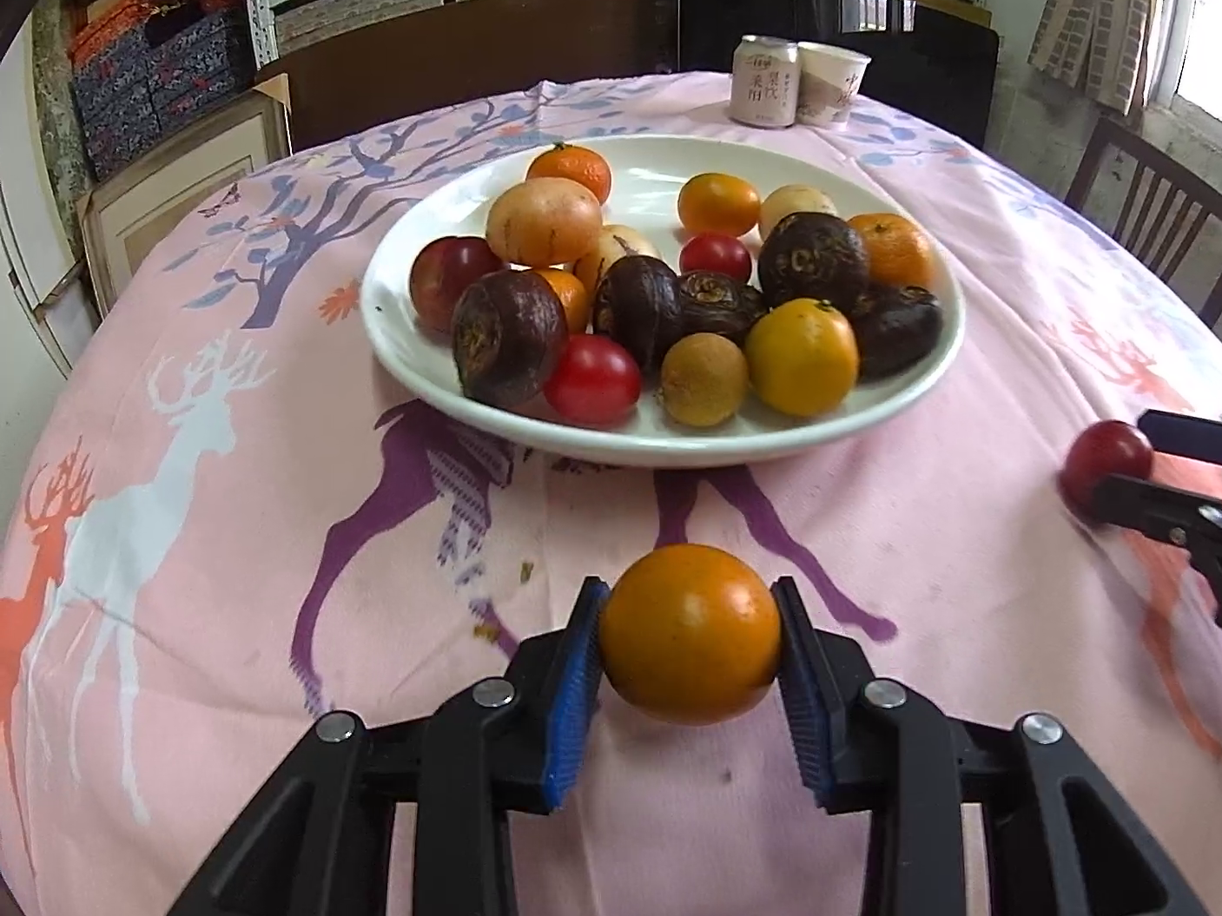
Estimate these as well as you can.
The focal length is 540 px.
Question: What does the small orange at (691, 629) measure across? Roughly is fine.
Answer: 35 mm.

Question: Which one is more distant from the lens: the small orange at (691, 629) or the white plate at (939, 359)?
Answer: The white plate.

Question: what is distance of the drink can at (762, 82) to the camera
Roughly is fine.
Answer: 396 mm.

Question: Checking: how far is the small orange at (691, 629) from the drink can at (762, 82)? Roughly is fine.
Answer: 489 mm.

Question: closer one? the paper cup at (830, 86) / the red fruit at (1104, 455)
Answer: The red fruit.

